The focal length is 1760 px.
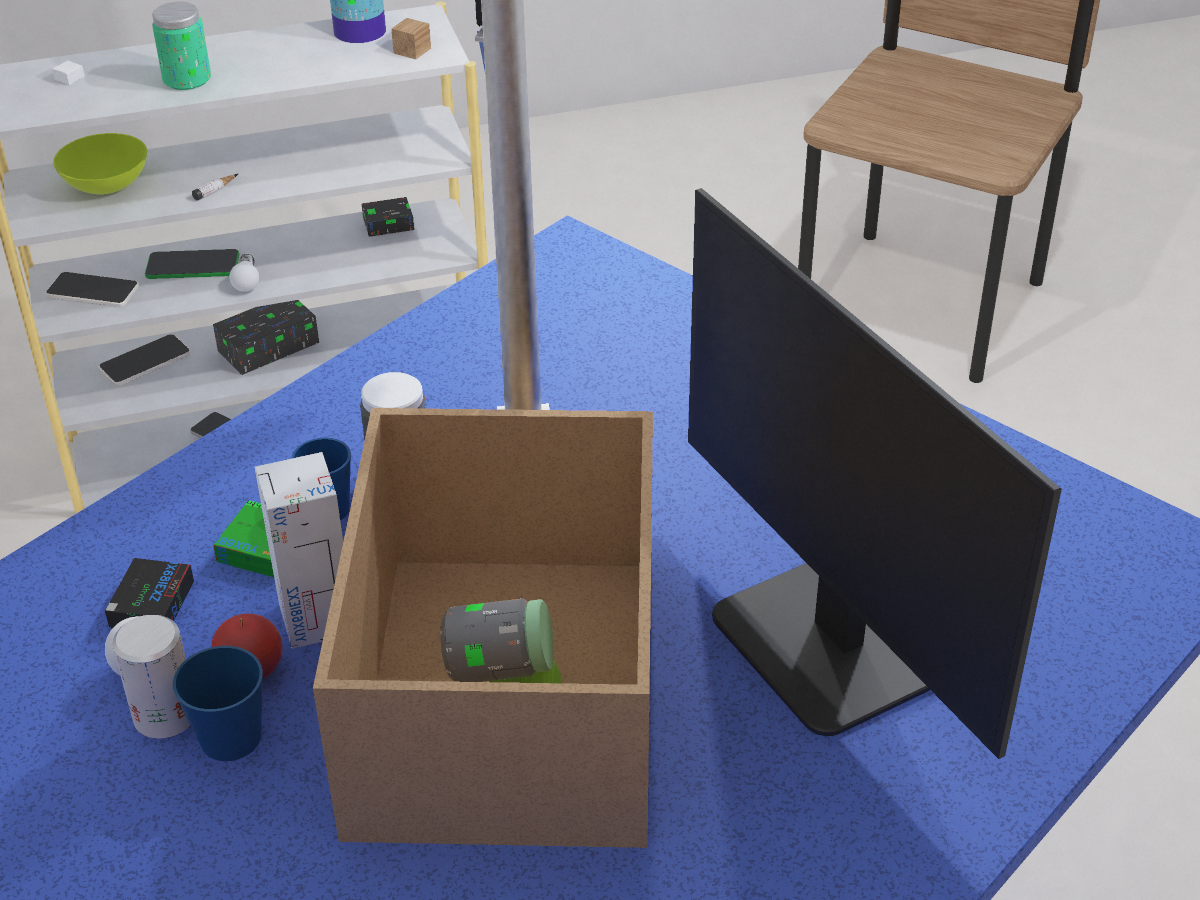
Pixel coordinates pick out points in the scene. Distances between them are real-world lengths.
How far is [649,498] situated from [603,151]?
2.547 m

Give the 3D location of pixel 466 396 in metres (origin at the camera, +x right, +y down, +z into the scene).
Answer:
(-0.170, -0.068, 2.241)

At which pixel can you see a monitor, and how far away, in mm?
[859, 501], 1723 mm

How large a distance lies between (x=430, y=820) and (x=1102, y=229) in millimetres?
2704

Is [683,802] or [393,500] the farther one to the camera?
[393,500]

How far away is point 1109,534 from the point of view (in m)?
2.032

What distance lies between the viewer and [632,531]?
1.961 meters

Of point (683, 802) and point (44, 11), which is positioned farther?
point (44, 11)

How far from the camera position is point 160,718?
178.5 cm

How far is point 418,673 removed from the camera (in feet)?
6.143

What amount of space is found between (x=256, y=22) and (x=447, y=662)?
2608 mm

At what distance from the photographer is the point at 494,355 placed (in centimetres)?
230.7

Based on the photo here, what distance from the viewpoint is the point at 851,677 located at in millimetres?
1853

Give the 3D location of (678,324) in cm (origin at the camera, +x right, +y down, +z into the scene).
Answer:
(10.5, -16.8, 235.6)

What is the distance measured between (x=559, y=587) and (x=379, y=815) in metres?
0.387

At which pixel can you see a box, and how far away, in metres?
(150, 590), 1.938 metres

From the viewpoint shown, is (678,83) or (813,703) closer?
(813,703)

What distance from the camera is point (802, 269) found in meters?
3.536

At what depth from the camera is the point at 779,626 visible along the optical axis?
191.1 centimetres
